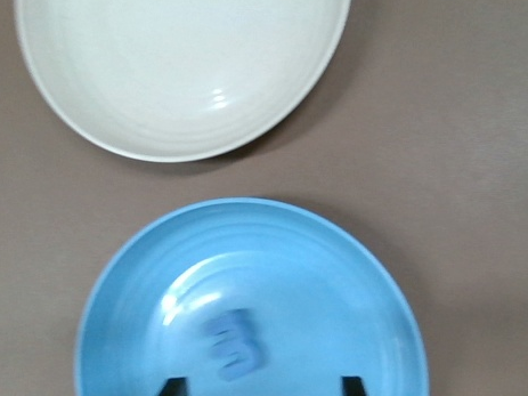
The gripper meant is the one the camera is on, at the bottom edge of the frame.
### distance gripper fingertips→the blue plate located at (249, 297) in cm?
10.5 cm

